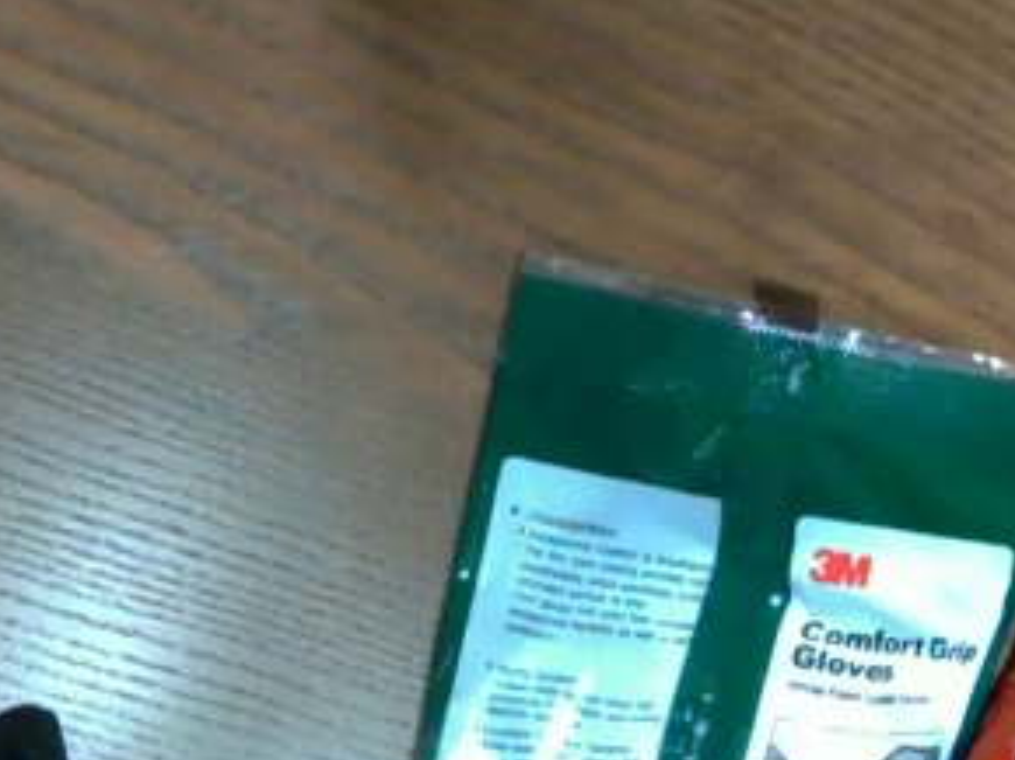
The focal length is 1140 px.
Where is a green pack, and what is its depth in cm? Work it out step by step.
Location: (761, 481)
Edge pixels: (441, 622), (963, 741)
Size in pixels = sqrt((963 - 441)^2 + (741 - 622)^2) = 535 px
Physical size: about 13.0 cm
Distance from the camera = focal length * physical size / size in pixels = 1140 * 13.0 / 535 = 27.7 cm
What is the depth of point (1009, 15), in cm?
25.7
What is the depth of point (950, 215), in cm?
26.3
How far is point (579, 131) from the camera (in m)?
0.247
